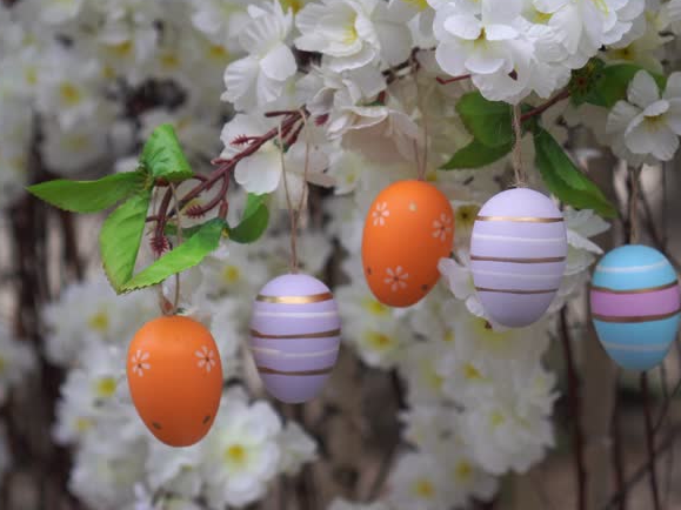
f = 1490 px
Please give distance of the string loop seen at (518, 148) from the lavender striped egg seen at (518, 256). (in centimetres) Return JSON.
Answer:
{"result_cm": 5.5}
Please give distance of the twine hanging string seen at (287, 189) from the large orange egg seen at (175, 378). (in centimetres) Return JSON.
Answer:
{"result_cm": 10.5}
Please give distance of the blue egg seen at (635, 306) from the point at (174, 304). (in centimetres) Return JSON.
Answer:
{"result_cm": 21.1}
